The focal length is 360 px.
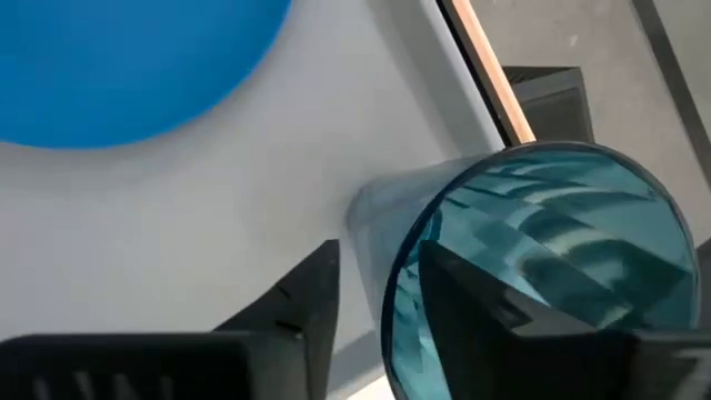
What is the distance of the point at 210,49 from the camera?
0.214 metres

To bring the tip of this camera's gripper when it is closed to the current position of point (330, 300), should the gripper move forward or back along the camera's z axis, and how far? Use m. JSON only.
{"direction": "back", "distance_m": 0.029}

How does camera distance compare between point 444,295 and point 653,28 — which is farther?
point 653,28

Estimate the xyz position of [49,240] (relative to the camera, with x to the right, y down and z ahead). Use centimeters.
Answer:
(-18.4, 2.6, 21.6)

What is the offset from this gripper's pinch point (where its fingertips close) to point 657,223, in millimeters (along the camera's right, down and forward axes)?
(87, -10, 6)

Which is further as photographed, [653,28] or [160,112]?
[653,28]

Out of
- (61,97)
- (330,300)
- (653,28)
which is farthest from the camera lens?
(653,28)

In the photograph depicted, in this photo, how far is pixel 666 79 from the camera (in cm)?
127.9

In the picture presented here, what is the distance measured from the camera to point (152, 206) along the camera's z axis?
0.224 metres

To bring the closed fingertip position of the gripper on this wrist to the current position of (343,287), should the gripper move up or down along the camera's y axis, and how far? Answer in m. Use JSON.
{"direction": "down", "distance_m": 0.043}

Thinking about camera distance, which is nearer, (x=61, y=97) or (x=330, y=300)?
(x=330, y=300)

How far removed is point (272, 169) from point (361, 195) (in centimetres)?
6.0

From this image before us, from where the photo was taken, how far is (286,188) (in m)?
0.237

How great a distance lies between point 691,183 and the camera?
133.5 centimetres

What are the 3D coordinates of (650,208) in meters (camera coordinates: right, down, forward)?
(0.095, 0.003, 0.114)

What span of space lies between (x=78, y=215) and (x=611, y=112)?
4.948 ft

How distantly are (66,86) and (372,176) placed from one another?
18.8 centimetres

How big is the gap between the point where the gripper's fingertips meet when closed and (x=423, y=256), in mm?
13

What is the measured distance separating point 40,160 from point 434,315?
0.244m

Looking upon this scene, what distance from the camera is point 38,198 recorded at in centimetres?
21.3

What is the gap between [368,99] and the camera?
0.241m

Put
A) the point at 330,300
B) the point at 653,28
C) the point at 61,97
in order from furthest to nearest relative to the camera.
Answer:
the point at 653,28 → the point at 61,97 → the point at 330,300

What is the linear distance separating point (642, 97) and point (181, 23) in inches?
61.42

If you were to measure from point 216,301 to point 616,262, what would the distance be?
21.7cm

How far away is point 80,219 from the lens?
21.8 centimetres

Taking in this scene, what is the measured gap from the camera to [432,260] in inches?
3.62

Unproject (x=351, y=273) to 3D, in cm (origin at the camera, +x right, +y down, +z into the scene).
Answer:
(-0.2, 5.2, 25.0)
